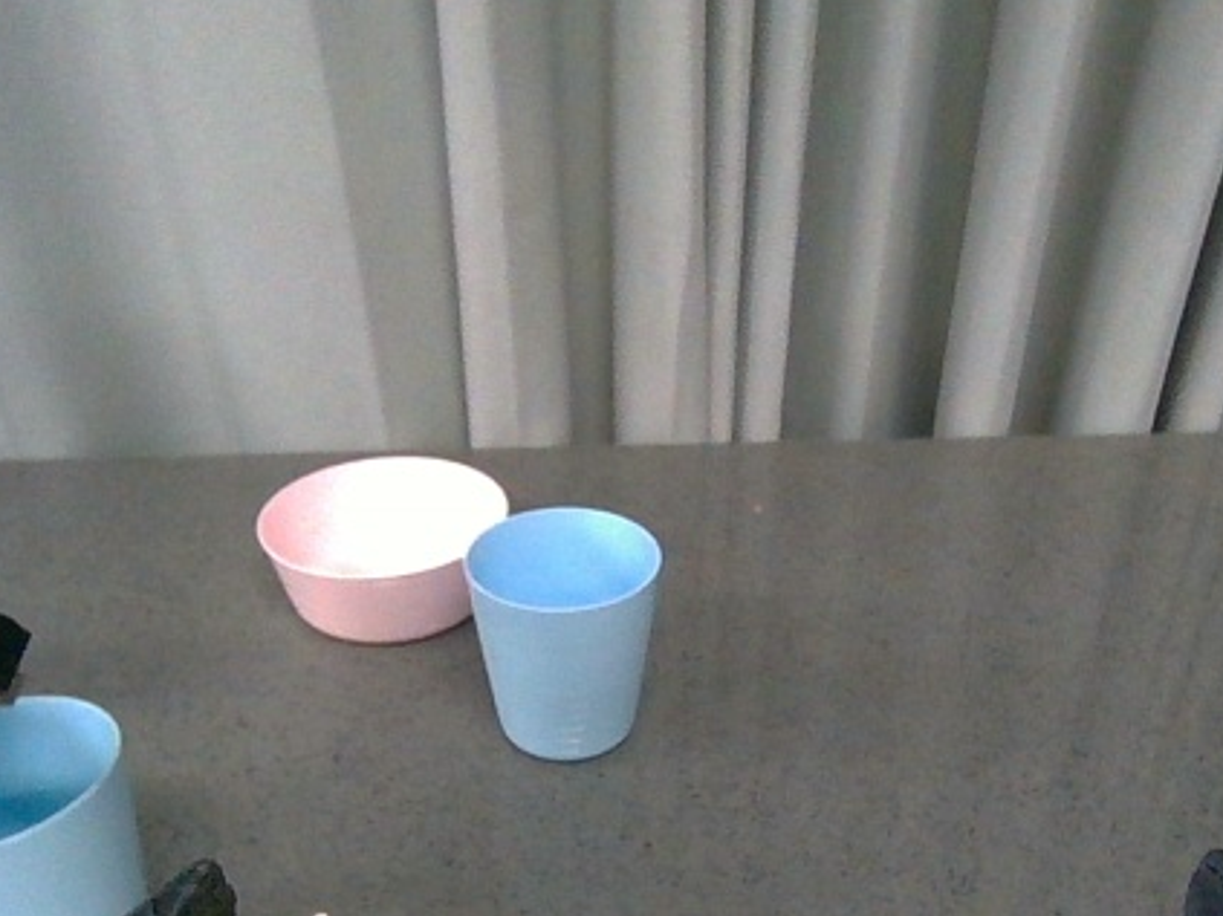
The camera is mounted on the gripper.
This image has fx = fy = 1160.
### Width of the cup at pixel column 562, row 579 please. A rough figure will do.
Maybe 64 mm.

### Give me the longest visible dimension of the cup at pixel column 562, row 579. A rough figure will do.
It's about 103 mm long.

